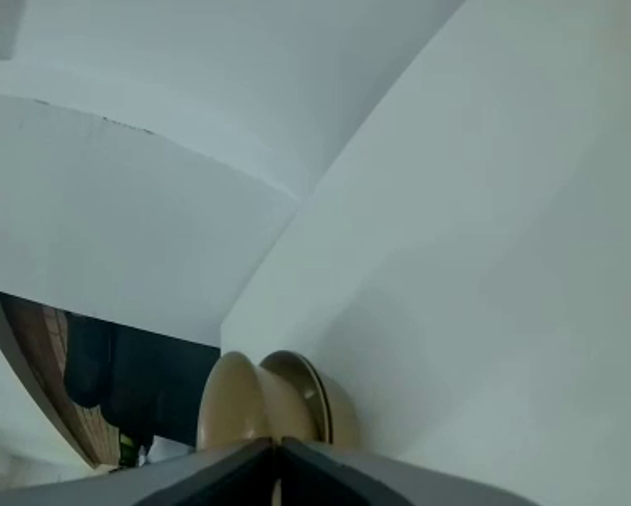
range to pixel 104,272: 34.4 cm
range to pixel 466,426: 10.4 cm
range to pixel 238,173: 31.4 cm
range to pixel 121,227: 30.9 cm
